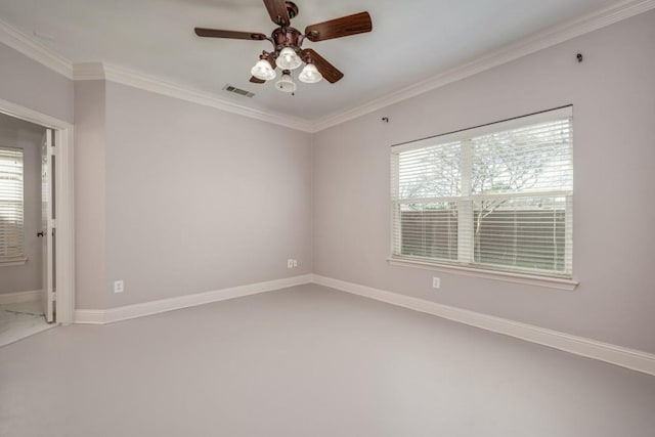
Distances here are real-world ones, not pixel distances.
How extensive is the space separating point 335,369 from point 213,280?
7.91 ft

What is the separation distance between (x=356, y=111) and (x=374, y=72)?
106 centimetres

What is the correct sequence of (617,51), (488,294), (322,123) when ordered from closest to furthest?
(617,51) < (488,294) < (322,123)

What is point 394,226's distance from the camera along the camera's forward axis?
12.8ft

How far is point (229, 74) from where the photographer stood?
330cm

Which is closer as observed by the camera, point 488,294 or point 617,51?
point 617,51

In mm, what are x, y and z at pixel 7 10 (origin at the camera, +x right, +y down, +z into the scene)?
(-2523, -1639, 2285)

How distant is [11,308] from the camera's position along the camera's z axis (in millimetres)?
3602

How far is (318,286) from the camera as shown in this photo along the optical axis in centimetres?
485

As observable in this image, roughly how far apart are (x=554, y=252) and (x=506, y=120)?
4.35 feet

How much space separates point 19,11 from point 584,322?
5.22 metres

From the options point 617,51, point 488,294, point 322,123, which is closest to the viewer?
point 617,51

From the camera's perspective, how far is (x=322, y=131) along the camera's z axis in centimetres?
491

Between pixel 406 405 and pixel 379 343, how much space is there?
0.88 metres

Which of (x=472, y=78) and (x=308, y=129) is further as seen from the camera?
(x=308, y=129)

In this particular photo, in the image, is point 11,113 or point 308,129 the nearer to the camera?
point 11,113

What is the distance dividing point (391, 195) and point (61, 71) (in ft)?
12.8

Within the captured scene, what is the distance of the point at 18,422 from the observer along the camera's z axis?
5.28 feet

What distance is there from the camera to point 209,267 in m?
3.92

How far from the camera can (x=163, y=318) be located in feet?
10.7

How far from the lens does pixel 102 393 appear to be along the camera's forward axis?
6.17ft

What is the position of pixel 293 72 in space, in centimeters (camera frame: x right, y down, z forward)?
(-39, -166, 328)

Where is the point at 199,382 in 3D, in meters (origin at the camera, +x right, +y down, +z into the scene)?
(-0.90, 1.14, 2.03)
